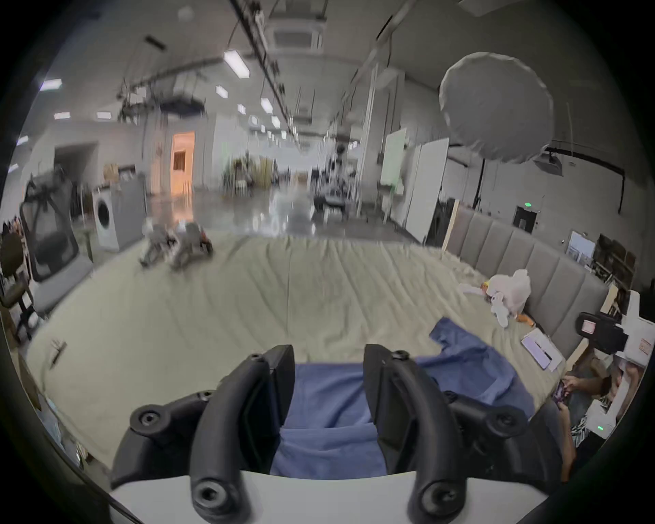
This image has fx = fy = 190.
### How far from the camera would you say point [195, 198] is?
4.577 m

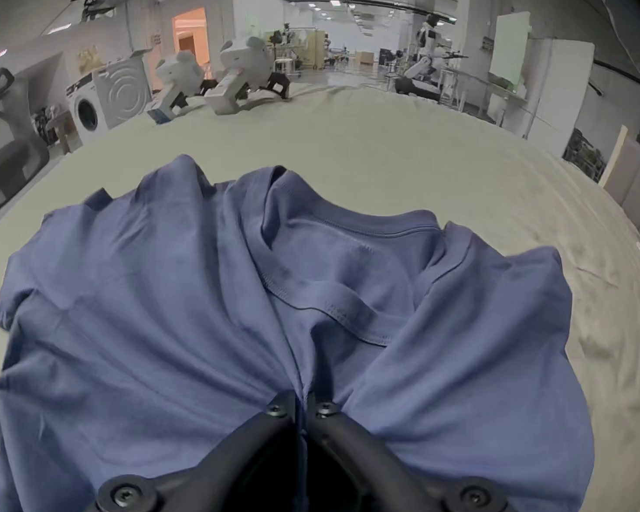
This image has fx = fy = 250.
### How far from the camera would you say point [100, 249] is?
0.144 m

